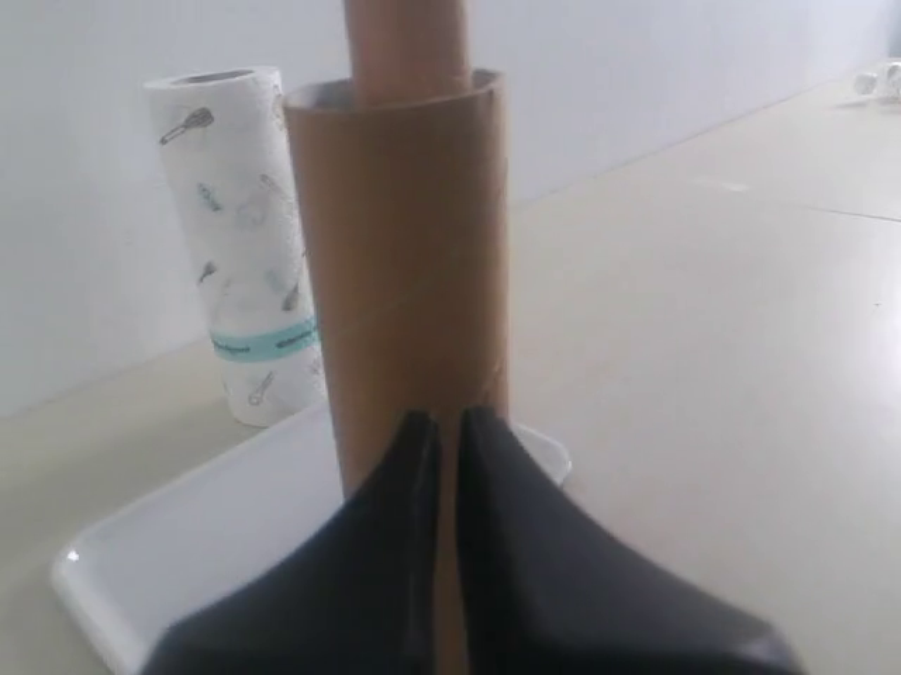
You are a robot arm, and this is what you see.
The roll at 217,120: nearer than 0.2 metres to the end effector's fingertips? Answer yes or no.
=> No
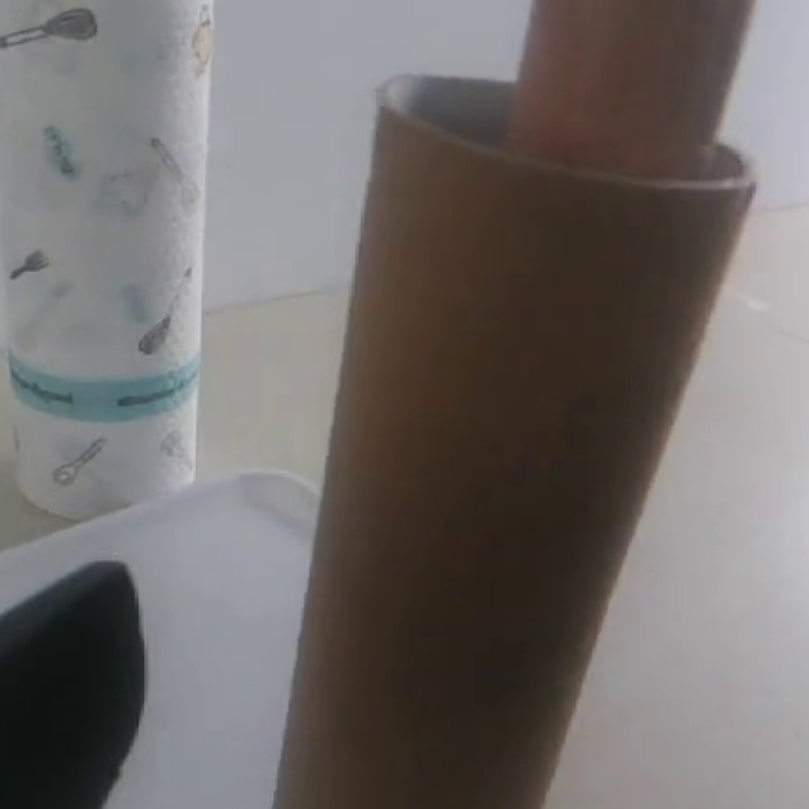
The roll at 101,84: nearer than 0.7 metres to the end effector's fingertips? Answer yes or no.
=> Yes
